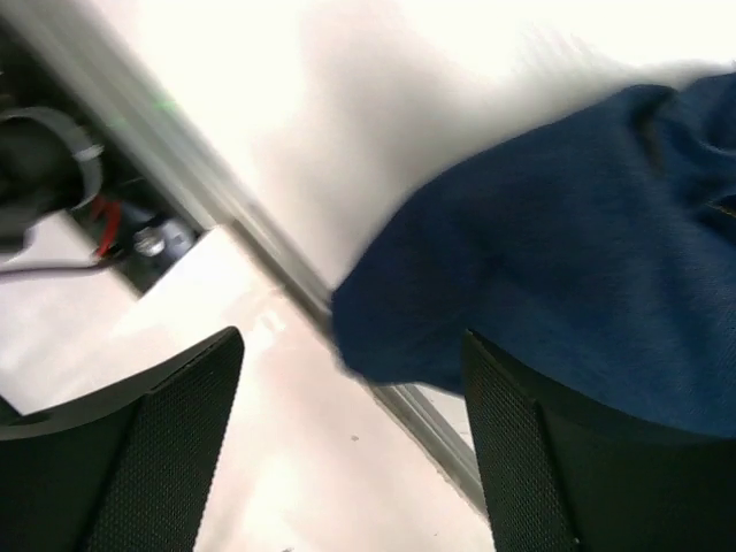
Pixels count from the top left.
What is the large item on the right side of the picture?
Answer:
A piece of dark blue fabric
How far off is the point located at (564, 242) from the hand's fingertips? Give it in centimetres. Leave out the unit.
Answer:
10
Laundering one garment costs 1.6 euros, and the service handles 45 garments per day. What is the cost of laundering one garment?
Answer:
1.6 euros
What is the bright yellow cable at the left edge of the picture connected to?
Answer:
No bright yellow cable is visible there; the cable at the left is dark.
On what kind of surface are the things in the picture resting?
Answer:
A pale, whitish flat surface
